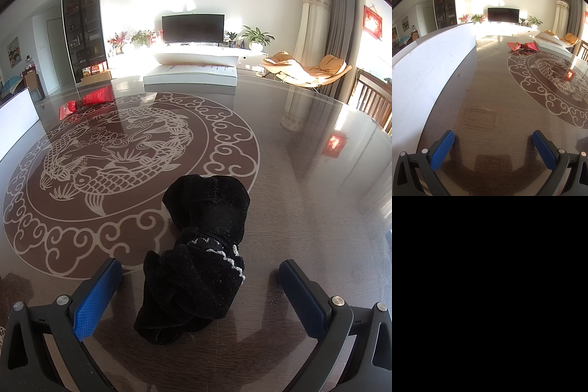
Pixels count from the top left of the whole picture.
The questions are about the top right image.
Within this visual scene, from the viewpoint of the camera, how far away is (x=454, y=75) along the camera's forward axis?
199 mm

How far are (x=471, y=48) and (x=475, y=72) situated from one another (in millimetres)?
152

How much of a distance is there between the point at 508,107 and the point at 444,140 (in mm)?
100

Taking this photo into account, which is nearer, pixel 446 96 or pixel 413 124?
pixel 413 124

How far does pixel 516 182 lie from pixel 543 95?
0.493 feet

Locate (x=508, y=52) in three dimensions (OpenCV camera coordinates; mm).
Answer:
(58, -153, 275)

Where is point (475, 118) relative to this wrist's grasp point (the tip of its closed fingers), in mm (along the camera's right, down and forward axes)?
(-25, -16, 1)

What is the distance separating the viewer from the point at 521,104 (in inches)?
5.55

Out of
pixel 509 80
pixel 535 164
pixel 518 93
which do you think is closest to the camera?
pixel 535 164

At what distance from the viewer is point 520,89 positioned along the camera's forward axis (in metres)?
0.16

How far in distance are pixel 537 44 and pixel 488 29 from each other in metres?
2.54

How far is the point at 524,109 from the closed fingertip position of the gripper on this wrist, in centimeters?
5.8

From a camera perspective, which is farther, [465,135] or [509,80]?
[509,80]

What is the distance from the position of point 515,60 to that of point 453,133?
0.23 m

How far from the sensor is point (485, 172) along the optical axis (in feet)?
0.27

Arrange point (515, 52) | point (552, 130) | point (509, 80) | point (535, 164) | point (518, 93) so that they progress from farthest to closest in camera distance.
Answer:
point (515, 52), point (509, 80), point (518, 93), point (552, 130), point (535, 164)

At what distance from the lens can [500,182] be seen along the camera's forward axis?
0.07 metres

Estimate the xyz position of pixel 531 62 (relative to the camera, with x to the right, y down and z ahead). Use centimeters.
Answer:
(11.6, -10.4, 23.2)

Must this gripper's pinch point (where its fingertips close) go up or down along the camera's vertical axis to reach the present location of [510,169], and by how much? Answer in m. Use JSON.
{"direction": "down", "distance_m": 0.039}

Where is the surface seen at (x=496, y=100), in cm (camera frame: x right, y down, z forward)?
(1.1, 0.4, 14.8)

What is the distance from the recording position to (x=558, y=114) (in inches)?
4.90

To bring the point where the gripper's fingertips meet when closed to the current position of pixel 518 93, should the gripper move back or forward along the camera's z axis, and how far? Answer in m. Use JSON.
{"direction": "forward", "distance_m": 0.028}

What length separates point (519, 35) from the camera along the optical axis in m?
2.15

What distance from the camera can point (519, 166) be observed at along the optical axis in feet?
0.27

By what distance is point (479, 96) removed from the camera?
155mm

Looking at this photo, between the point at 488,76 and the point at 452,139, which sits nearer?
the point at 452,139

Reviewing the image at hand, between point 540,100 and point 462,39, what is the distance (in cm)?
23.9
